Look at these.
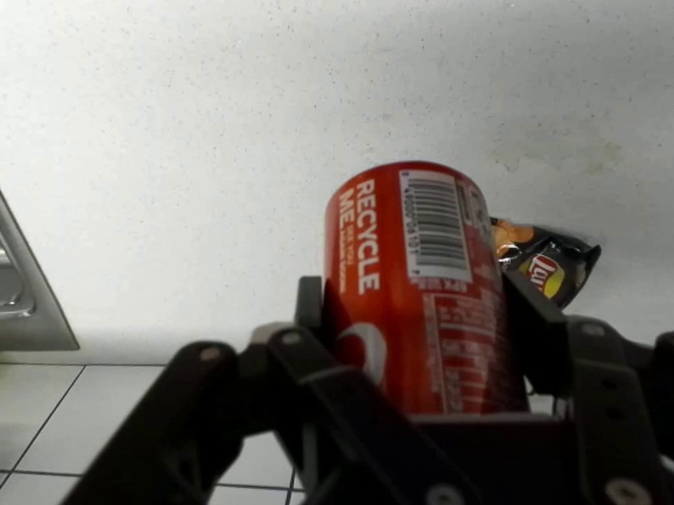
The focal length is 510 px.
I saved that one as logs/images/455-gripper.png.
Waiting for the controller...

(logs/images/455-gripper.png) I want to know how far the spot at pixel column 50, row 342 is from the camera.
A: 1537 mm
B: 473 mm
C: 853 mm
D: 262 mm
C

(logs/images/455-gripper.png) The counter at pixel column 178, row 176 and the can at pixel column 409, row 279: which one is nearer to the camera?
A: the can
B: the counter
A

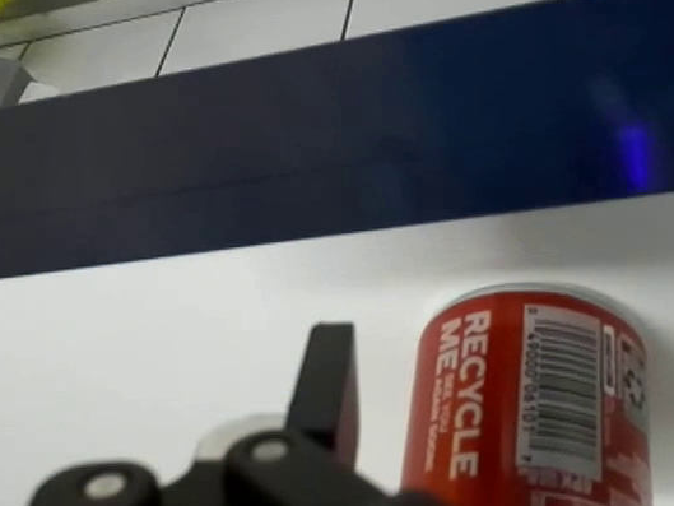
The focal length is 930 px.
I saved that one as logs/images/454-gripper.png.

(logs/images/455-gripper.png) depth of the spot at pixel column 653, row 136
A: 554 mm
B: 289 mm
A

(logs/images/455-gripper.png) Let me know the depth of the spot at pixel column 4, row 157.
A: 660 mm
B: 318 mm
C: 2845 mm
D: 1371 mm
A

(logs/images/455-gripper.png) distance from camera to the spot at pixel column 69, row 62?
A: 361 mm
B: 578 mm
B

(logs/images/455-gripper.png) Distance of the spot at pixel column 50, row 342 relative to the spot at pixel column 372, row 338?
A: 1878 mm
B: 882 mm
B

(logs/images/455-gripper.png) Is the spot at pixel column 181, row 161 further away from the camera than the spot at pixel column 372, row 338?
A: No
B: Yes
B

